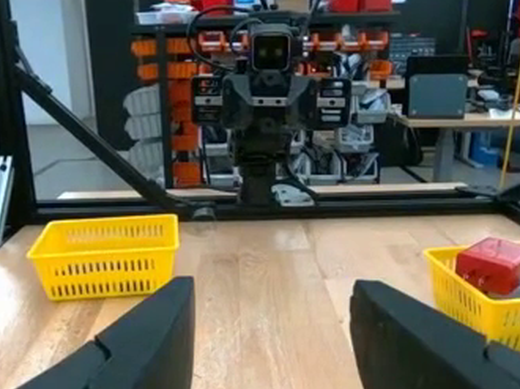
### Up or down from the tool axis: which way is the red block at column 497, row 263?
down

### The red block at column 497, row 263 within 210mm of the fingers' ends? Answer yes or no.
no

